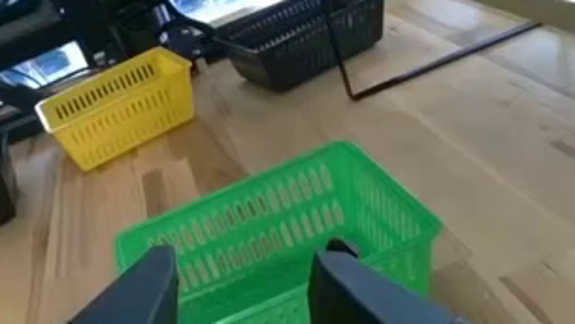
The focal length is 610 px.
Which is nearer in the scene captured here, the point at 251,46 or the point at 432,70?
the point at 432,70

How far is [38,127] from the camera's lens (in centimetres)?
72.8

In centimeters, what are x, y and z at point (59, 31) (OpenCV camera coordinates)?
(-42.7, -24.5, 109.2)

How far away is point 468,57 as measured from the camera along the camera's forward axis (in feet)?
1.86

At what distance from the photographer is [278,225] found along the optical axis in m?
0.38

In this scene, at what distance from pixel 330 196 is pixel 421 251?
10.2 cm

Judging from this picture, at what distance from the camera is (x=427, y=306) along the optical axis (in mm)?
84

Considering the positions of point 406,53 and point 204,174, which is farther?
point 406,53

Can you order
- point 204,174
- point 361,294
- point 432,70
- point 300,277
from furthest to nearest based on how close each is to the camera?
point 432,70 > point 204,174 > point 300,277 > point 361,294

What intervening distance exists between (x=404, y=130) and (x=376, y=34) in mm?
201

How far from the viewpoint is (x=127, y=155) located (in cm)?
59.3

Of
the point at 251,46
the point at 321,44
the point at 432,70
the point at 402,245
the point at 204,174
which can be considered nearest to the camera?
the point at 402,245

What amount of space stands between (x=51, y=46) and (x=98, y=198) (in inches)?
26.72

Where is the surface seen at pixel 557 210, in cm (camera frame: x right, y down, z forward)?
(14.7, 2.7, 36.7)

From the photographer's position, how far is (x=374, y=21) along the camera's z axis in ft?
2.13

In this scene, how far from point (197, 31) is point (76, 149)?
0.896 ft

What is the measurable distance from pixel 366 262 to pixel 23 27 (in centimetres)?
99.9

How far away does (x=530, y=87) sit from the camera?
0.49 meters

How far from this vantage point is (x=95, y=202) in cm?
52.5

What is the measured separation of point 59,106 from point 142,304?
0.54m

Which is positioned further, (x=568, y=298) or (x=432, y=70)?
(x=432, y=70)

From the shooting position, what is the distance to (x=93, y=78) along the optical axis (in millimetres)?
595

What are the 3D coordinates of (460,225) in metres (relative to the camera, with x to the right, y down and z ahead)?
(0.098, 0.037, 0.377)
